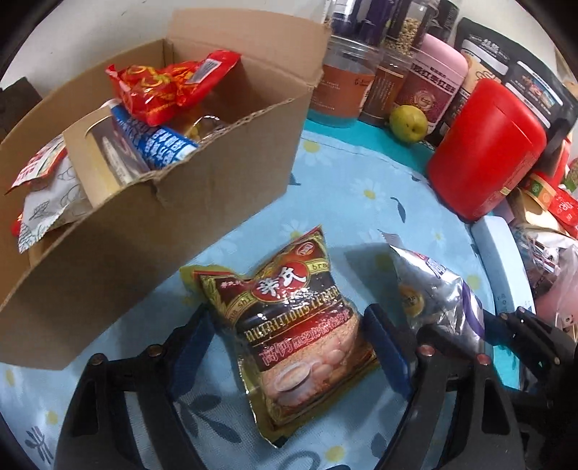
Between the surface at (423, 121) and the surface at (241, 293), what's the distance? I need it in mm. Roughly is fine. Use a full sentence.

As the crow flies, the surface at (423, 121) to the surface at (241, 293) is 285 millimetres.

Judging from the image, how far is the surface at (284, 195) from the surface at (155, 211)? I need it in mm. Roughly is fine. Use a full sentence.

Measured in 3D, the distance from the surface at (284, 195) to the surface at (155, 211) is 106 millimetres.

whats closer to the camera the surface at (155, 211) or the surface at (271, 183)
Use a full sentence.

Comparing the surface at (155, 211) with the surface at (271, 183), the nearer to the camera is the surface at (155, 211).

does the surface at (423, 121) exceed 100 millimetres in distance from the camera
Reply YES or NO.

YES

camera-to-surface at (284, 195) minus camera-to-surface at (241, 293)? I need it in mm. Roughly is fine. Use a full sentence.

The distance from the camera to the surface at (284, 195) exceeds that to the surface at (241, 293) by 66 millimetres.

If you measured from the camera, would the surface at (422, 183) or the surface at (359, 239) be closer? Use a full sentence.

In the comparison between the surface at (422, 183) and the surface at (359, 239), the closer to the camera is the surface at (359, 239).

